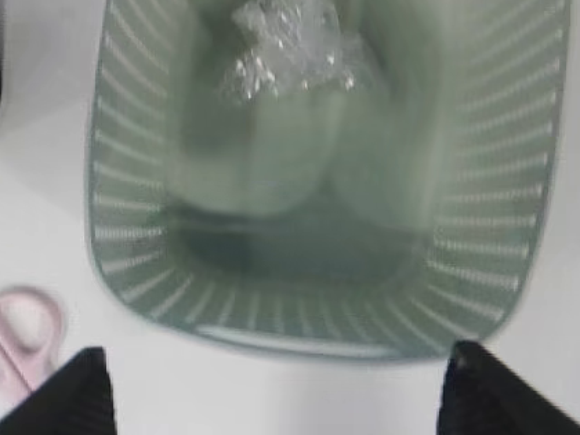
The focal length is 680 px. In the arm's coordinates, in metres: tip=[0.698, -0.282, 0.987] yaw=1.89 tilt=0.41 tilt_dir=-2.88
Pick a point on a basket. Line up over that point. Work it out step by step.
Basket: at (322, 318)
Spot straight below the gripper: (256, 271)
Gap right in the picture ≈ 0.025 m
Gap up in the picture ≈ -0.014 m
Picture right, in the arm's axes = (cos(yaw), sin(yaw)) = (cos(1.89), sin(1.89)) = (-0.314, 0.949)
Picture up, in the arm's axes = (-sin(yaw), cos(yaw)) = (-0.949, -0.314)
Move = gap right × picture right + gap up × picture up = 0.025 × (-0.314, 0.949) + (-0.014) × (-0.949, -0.314) = (0.005, 0.028) m
Target = tip + move = (0.698, -0.282) + (0.005, 0.028) = (0.703, -0.254) m
Length of the move = √(0.005² + 0.028²) = 0.028 m
Already lined up (within 0.02 m)? 0.028 ≥ 0.02, so no
